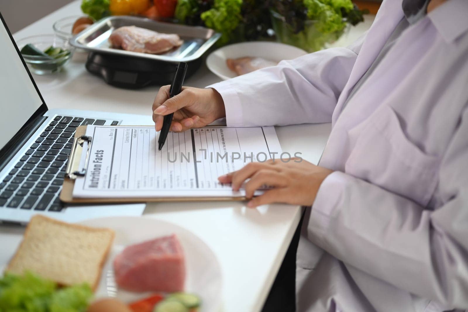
distance camera to the white paper form: 0.847 metres
the black kitchen scale located at column 135, row 70–the clipboard located at column 82, row 172 distance: 0.335 metres
real distance the spot at column 205, row 267 to the white paper form located at column 170, row 164: 0.197 metres
the black kitchen scale range from camera: 1.098 metres
distance from camera to the clipboard: 0.814 metres
the spot at column 4, row 100 vs the spot at column 205, row 267 farther: the spot at column 4, row 100
camera range to the spot at column 36, row 165: 0.836 metres
lens-to-spot at column 95, row 140 distance: 0.878 metres
